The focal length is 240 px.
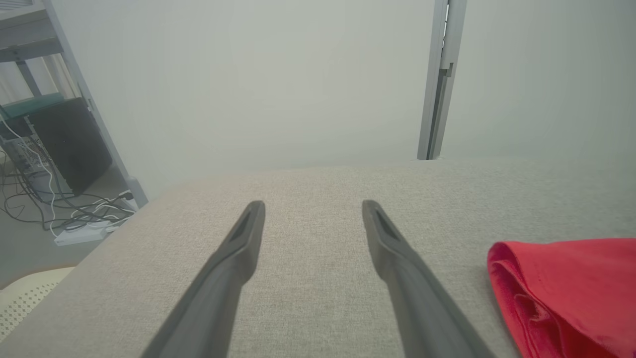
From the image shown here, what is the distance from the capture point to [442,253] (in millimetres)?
236

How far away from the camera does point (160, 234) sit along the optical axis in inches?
12.72

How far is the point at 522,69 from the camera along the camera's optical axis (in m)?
0.610

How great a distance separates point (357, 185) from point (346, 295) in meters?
0.188

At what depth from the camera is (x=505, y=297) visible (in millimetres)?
180

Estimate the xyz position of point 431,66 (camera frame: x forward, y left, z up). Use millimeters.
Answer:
(617, -288, 271)

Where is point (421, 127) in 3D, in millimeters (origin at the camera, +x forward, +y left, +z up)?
(692, -292, 129)

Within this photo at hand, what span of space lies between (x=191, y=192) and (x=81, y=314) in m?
0.228

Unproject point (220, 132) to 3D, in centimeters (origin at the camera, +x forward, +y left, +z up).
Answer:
(71.7, 28.5, 12.1)

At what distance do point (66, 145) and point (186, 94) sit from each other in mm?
1091

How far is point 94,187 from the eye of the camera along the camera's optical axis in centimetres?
131.3

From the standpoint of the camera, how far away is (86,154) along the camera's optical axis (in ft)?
4.404

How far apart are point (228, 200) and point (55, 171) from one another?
1.364 m

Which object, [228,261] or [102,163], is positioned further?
[102,163]

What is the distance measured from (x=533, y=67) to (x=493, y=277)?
2.239ft

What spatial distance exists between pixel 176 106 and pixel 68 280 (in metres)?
0.528

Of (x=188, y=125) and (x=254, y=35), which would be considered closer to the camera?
(x=254, y=35)

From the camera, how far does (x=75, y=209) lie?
1107 mm

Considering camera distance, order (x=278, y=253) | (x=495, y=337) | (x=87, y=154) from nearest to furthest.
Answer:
(x=495, y=337) < (x=278, y=253) < (x=87, y=154)

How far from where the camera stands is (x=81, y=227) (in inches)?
40.27

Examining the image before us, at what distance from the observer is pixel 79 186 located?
1.246 metres

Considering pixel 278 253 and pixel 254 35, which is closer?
pixel 278 253

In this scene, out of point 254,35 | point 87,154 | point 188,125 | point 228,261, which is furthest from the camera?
point 87,154
